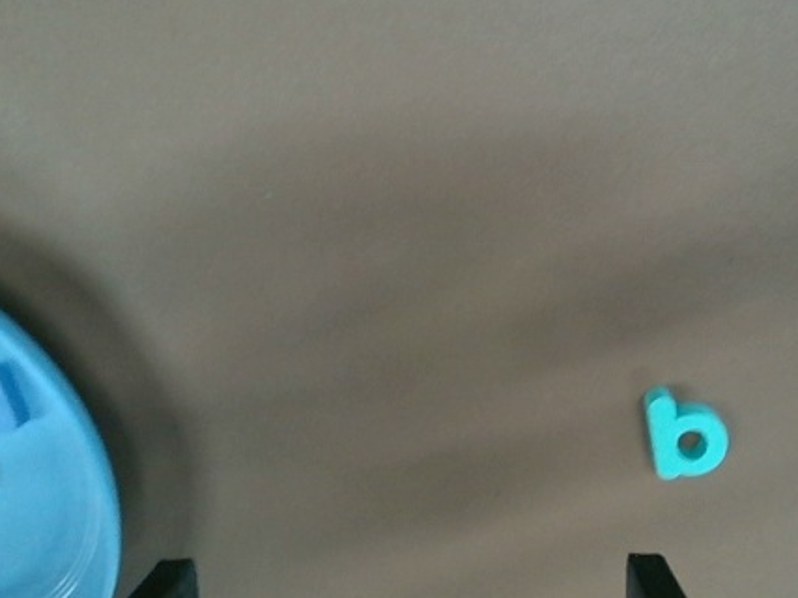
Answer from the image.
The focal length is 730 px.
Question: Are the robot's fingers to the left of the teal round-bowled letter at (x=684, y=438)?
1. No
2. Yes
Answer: 2. Yes

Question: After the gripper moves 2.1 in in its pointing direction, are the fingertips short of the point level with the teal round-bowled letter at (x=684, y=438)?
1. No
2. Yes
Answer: 2. Yes

